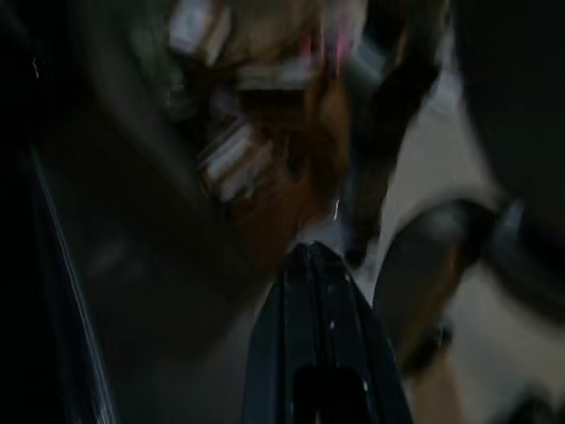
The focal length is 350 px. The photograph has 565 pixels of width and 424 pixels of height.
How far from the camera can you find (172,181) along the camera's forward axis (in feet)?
2.749

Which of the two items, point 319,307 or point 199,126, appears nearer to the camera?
point 319,307

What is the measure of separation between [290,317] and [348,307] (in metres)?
0.014

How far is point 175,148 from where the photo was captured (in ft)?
2.784

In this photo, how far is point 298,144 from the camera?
828 millimetres

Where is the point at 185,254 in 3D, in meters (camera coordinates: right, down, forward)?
(-0.248, 0.105, 0.895)

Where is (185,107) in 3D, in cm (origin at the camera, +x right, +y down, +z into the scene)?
(-23.1, -25.2, 83.3)

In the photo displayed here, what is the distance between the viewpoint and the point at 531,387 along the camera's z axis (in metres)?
1.039

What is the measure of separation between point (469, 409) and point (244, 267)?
0.770 meters

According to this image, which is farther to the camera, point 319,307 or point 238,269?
point 238,269

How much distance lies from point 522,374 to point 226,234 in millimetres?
994

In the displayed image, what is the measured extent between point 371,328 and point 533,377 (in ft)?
4.296

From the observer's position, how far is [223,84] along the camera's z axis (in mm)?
810

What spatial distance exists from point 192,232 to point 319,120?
41.0 centimetres

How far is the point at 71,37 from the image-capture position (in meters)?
0.933

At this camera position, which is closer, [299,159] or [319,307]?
[319,307]

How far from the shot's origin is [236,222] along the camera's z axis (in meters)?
0.874

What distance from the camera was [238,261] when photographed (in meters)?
0.912

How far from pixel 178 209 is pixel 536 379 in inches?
45.19

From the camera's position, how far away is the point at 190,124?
2.719ft

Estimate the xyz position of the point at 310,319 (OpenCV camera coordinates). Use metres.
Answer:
(0.006, 0.023, 0.075)
